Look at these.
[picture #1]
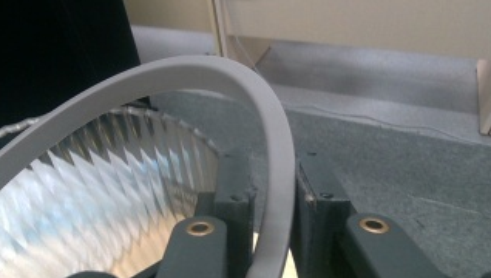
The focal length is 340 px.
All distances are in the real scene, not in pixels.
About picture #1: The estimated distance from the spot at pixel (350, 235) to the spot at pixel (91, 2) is 1.4 metres.
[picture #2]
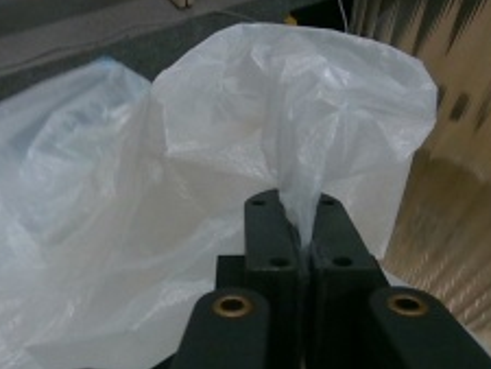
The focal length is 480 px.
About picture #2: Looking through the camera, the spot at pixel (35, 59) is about 1.5 metres away.
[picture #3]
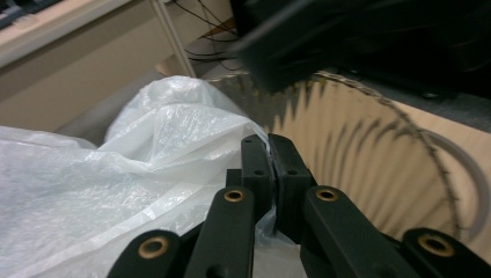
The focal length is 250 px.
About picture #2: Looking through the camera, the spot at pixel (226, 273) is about 0.1 metres away.
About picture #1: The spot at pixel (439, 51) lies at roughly 1.3 metres from the camera.
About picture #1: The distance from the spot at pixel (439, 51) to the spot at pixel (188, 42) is 1.5 metres.
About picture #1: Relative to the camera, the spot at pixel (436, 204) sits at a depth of 1.2 metres.
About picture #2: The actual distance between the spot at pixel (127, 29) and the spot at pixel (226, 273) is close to 1.7 metres.
